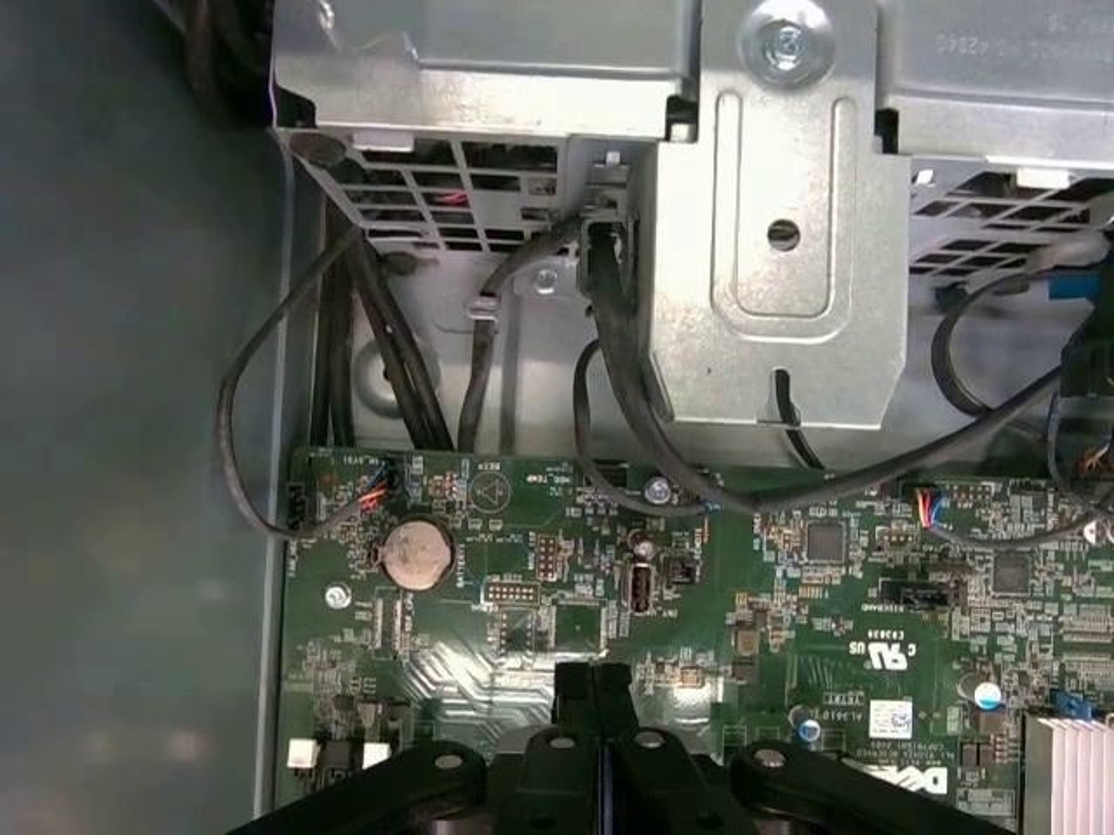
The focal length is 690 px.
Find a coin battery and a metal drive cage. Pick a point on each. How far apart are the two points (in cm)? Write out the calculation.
Coin battery: at (418, 550), depth ≈ 20.1 cm
Metal drive cage: at (766, 228), depth ≈ 12.8 cm
Gap across the image ≈ 10.7 cm
Depth gap = 20.1 − 12.8 = 7.3 cm
Total distance = √(gap across the image² + depth gap²) = √(10.7² + 7.3²) = 13.0 cm
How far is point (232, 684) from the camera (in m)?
0.180
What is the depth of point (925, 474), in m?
0.214
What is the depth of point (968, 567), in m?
0.208
